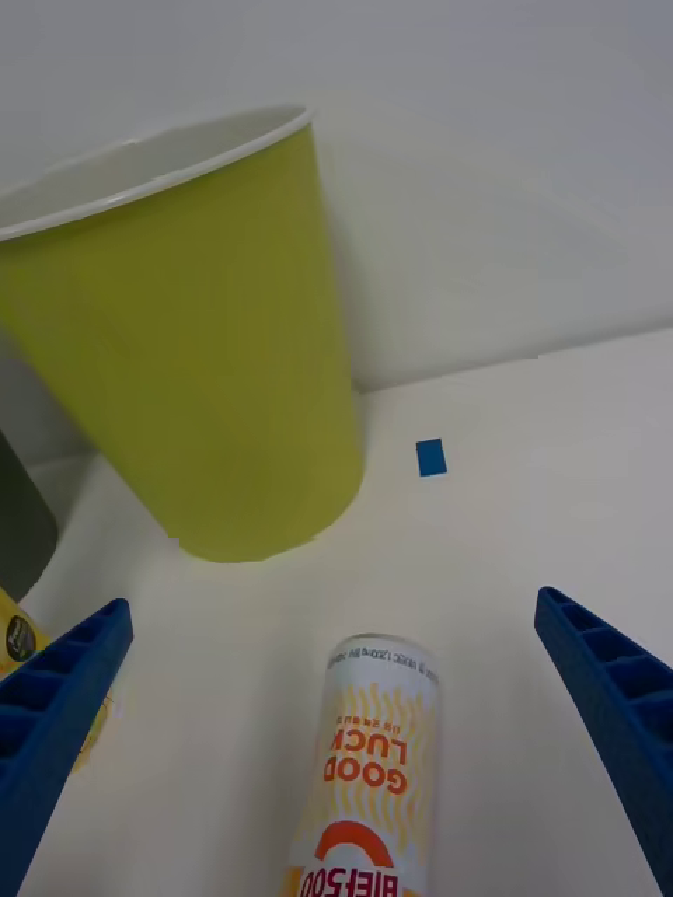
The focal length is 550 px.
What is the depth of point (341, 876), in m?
0.174
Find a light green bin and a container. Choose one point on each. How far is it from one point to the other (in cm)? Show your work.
Light green bin: at (211, 366), depth ≈ 26.4 cm
Container: at (370, 764), depth ≈ 19.9 cm
Difference in the image plane ≈ 17.1 cm
Depth difference = 26.4 − 19.9 = 6.5 cm
Distance = √(difference in the image plane² + depth difference²) = √(17.1² + 6.5²) = 18.3 cm
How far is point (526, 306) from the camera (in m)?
0.445
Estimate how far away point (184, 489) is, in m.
0.318
